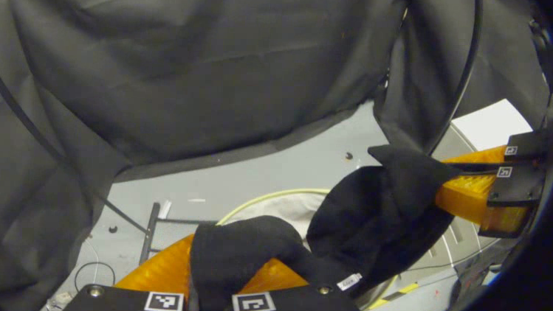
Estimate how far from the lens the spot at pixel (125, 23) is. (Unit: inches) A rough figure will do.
21 in

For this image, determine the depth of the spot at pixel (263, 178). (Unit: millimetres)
1098 mm

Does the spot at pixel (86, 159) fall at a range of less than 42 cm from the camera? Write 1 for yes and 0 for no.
0

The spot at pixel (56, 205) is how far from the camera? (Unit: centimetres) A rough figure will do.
64 cm

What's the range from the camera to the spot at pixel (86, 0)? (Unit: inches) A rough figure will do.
16 in

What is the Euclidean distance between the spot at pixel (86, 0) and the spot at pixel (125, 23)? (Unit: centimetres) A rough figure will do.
19 cm

